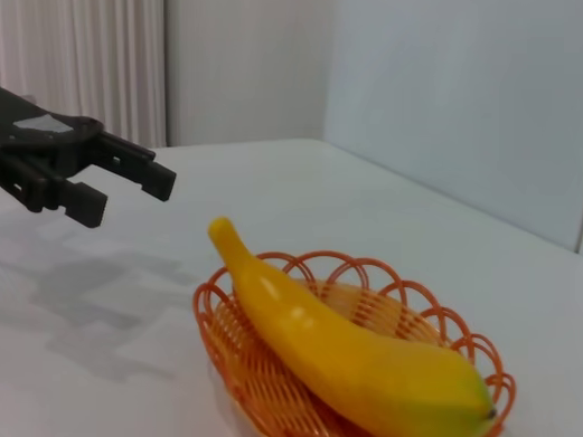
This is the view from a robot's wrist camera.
- sensor-to-spot at x=554, y=216 distance (centimeters): 57.2
- depth order the spot at x=229, y=201 vs the spot at x=497, y=320 - farther: spot at x=229, y=201
- range to the spot at x=125, y=360 (centimeters): 36.6
- depth reading for the spot at x=282, y=206 (centimeters): 62.5
- the spot at x=520, y=390 or the spot at x=519, y=321 farther away: spot at x=519, y=321
- straight-line distance the spot at x=519, y=321 to the spot at x=229, y=201 (centimeters): 29.2
- Euclidean distance the spot at x=282, y=206 to the spot at x=520, y=390 (centimeters): 31.0
